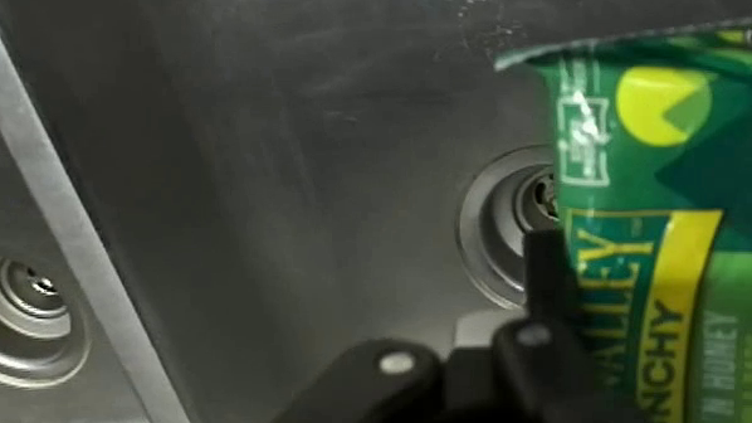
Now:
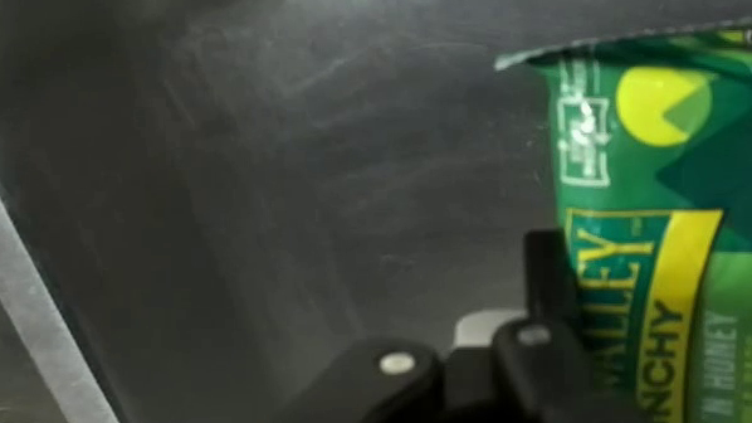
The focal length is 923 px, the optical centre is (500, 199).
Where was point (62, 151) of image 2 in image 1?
out of view
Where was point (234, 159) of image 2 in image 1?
[198, 15]
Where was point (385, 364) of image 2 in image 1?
on the gripper
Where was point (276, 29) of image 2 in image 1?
out of view
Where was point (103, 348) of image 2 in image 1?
[80, 164]
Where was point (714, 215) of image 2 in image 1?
moved
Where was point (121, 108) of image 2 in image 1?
out of view
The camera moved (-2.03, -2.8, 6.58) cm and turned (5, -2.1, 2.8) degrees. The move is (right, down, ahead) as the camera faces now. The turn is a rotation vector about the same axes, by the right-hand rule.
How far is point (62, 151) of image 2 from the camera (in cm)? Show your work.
Same point in image 1: out of view, so can't triangulate
Estimated depth ≈ 36.0 cm
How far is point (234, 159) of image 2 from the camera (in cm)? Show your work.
Same point in image 1: (198, 15)
Lens distortion: small
Without the rotation = (198, 15) rotated by (-5, 2.1, -2.8) degrees = (232, 113)
Shift in y = 113 - 159 = -46 px
Pixels from centre = 113 - 199 = -86 px
Depth = (focal length · move down - pixels from centre · move ahead) / shift = (923 · (-2.8) - (-86) · 6.58) / (-46) = (-2584.4 - (-565.88)) / (-46) = -2018.52 / (-46) = 43.9 cm
